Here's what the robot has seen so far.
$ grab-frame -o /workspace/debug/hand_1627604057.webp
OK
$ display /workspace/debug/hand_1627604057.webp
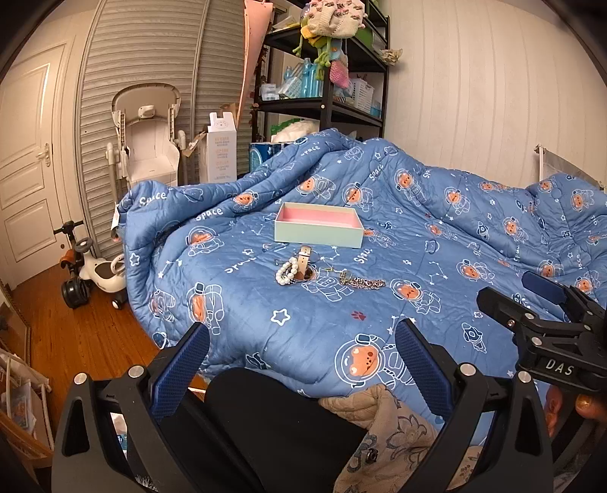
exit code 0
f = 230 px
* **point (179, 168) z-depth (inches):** 49.5
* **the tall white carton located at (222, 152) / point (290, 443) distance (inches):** 34.4
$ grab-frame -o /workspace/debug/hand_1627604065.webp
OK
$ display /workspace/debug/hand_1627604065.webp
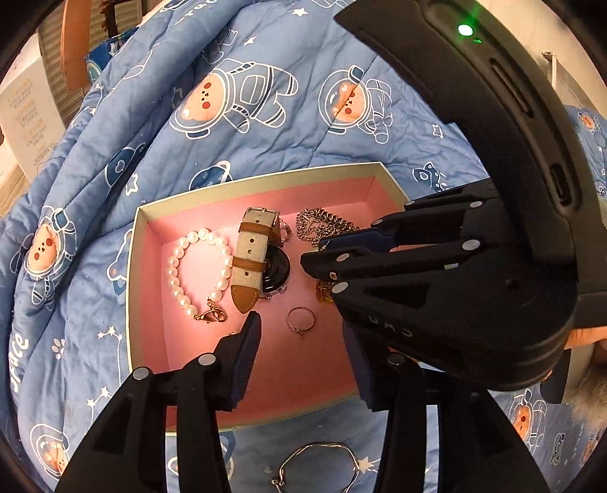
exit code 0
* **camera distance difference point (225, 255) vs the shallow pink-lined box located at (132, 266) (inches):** 2.2
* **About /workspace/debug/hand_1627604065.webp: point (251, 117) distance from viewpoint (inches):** 7.0
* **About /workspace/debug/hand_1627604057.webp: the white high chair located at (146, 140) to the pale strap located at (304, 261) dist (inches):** 57.3
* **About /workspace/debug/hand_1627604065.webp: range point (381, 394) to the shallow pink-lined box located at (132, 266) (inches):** 5.7
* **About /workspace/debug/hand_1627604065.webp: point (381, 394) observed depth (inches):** 2.4
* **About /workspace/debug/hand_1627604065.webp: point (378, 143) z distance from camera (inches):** 9.2
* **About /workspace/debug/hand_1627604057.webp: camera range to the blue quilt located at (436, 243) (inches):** 21.4
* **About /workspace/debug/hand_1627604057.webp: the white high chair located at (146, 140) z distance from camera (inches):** 43.8
